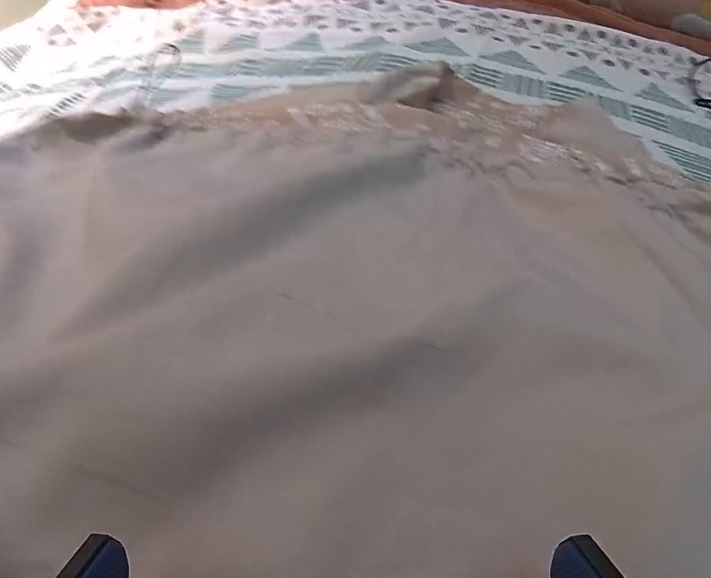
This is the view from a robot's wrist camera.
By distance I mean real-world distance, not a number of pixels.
The distance of the spot at pixel (x=398, y=400) from the spot at pixel (x=167, y=494) is about 8 cm.
The scene depth at the spot at pixel (x=167, y=494) is 14 cm.
The direct distance between the spot at pixel (x=243, y=293) and the spot at pixel (x=422, y=565) works out to 11 cm.
Comparing the spot at pixel (x=595, y=411) and the spot at pixel (x=243, y=293), the more distant object is the spot at pixel (x=243, y=293).
